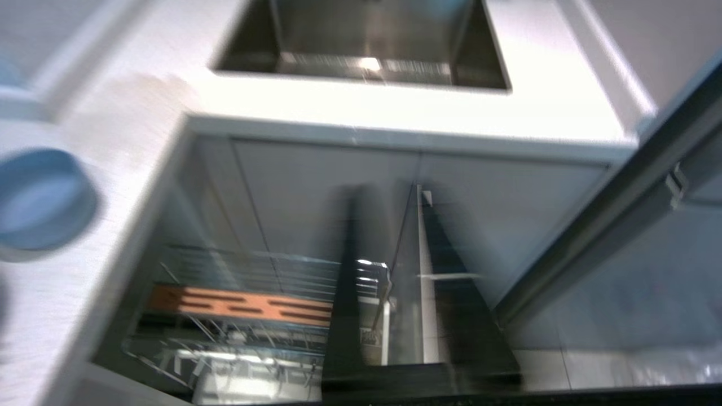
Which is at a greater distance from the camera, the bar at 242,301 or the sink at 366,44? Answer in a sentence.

Between the bar at 242,301 and the sink at 366,44, the more distant from the lens is the sink.

